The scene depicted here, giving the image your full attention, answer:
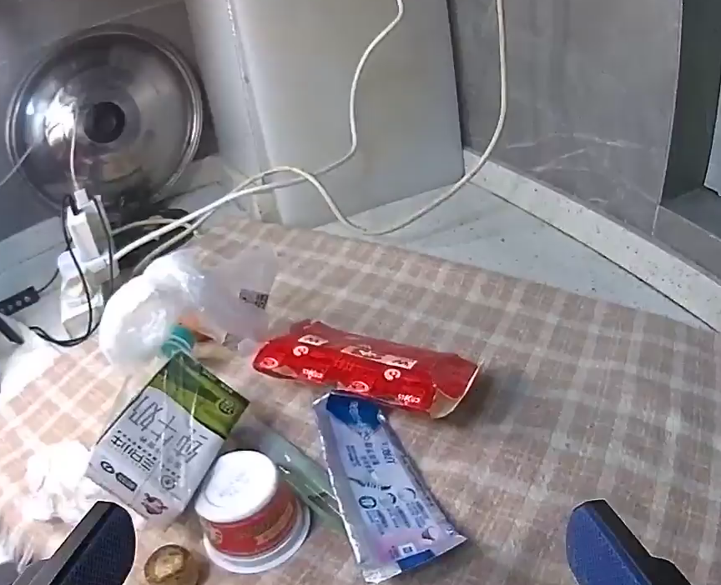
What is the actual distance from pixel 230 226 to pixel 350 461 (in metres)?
0.41

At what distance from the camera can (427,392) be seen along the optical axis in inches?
12.42

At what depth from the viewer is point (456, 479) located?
30.5 cm

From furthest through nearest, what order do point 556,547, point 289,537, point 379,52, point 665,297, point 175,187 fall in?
1. point 175,187
2. point 379,52
3. point 665,297
4. point 289,537
5. point 556,547

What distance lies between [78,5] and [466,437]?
0.75 meters

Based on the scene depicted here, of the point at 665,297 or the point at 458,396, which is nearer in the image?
the point at 458,396

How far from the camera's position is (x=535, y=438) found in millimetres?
324

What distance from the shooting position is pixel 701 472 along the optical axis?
27.7cm

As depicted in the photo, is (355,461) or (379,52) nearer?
(355,461)

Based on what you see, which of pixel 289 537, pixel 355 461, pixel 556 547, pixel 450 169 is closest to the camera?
pixel 556 547

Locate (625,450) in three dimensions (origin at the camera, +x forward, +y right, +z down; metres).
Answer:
(0.303, 0.180, 0.102)

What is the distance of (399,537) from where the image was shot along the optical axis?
260 mm

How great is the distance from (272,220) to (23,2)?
1.669 ft

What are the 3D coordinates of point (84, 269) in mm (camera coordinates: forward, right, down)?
(504, -299, -32)

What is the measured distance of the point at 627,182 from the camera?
0.47 m

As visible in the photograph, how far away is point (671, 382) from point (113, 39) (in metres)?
0.79

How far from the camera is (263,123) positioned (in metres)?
0.56

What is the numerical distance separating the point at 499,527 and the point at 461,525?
0.91 inches

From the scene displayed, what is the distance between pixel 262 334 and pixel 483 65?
447mm

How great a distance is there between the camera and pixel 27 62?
57.8cm

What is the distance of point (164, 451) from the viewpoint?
0.28m

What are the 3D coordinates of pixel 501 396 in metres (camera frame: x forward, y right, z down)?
(0.369, 0.106, 0.076)

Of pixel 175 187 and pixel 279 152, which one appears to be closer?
pixel 279 152
